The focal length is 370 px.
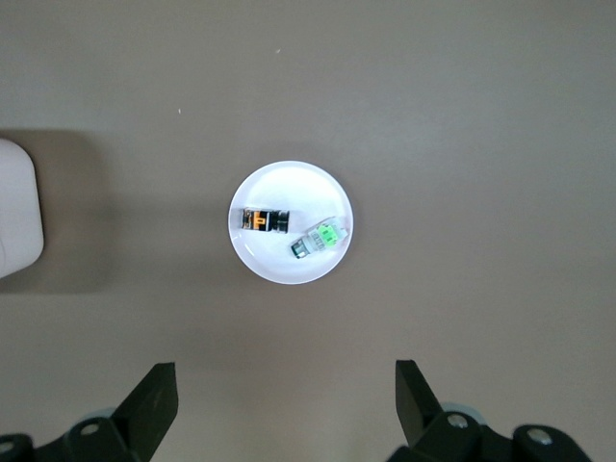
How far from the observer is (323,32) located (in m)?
0.52

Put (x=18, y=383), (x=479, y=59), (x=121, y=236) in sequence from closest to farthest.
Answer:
1. (x=479, y=59)
2. (x=121, y=236)
3. (x=18, y=383)

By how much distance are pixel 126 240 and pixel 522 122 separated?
619 mm

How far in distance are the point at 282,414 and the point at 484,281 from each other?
39.3 cm

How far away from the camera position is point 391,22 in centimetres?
51.7

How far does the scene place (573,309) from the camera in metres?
0.58

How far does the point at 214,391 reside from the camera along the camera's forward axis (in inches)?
24.30

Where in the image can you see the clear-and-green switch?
(317,240)

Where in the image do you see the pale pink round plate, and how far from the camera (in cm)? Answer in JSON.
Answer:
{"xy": [337, 192], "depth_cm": 55.0}

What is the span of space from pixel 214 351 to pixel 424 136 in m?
0.47

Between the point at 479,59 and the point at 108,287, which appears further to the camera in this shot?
the point at 108,287

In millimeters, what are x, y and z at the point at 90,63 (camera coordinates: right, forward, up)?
(-320, 538, 247)

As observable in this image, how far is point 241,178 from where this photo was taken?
1.836ft

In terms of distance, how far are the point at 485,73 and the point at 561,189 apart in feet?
0.67

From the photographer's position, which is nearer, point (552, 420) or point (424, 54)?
point (424, 54)

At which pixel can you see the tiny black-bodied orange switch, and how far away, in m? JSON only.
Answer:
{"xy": [265, 219], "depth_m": 0.534}

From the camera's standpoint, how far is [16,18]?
0.53 m

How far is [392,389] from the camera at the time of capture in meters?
0.61

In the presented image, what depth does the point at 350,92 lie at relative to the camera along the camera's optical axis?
53.4cm

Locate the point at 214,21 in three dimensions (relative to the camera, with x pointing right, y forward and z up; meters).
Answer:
(-0.136, 0.524, 0.299)
